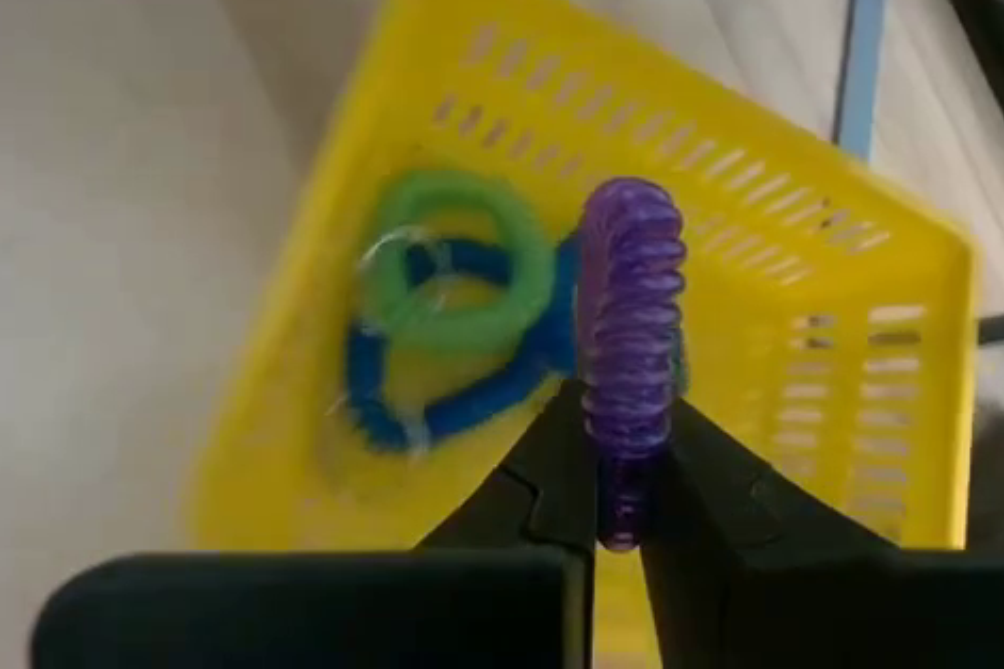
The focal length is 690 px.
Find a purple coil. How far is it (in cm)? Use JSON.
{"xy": [634, 250], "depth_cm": 7.6}
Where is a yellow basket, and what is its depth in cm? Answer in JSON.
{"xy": [506, 90], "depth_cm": 15.2}
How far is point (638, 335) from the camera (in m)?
0.08
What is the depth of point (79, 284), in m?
0.14
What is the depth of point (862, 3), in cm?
26.0
